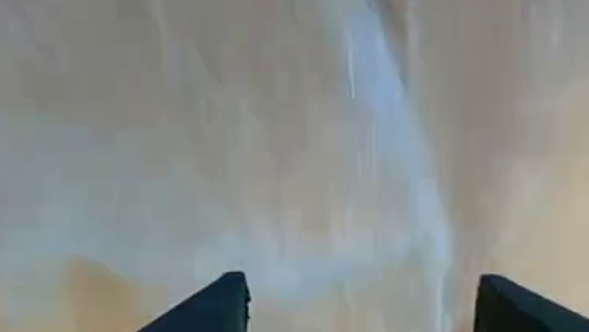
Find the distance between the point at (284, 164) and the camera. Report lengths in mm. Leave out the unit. 203
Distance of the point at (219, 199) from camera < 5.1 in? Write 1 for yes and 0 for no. 0
